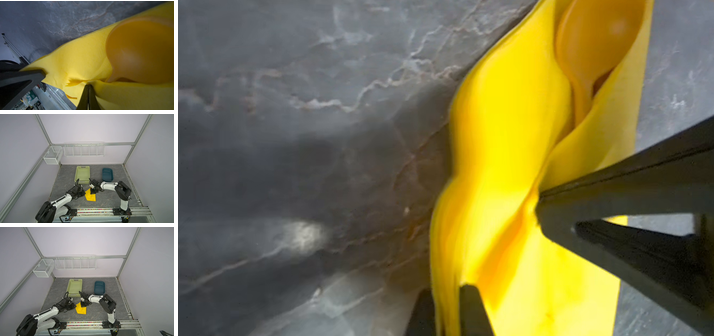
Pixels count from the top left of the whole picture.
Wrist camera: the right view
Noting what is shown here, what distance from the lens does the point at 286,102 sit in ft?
0.299

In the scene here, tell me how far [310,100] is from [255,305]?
52 millimetres

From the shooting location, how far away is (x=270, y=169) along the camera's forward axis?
9.4cm

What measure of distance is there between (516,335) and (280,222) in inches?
4.41

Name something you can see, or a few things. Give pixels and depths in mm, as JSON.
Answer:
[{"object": "orange plastic spoon", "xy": [597, 26], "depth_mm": 144}]

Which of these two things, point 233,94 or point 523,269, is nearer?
point 233,94

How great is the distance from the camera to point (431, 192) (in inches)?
5.01

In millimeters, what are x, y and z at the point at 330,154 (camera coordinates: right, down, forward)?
(-32, -4, 102)

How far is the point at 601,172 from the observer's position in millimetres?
145

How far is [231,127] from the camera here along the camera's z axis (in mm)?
85

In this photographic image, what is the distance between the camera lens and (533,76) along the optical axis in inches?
5.56

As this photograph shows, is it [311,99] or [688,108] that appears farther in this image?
[688,108]

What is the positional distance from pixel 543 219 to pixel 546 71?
57 mm

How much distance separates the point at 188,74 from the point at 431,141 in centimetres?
7.0

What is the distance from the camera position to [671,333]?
0.305m

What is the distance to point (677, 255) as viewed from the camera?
0.151m

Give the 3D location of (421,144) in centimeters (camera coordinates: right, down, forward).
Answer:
(-0.8, -0.8, 11.9)

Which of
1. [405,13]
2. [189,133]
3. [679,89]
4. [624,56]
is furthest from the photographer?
[679,89]
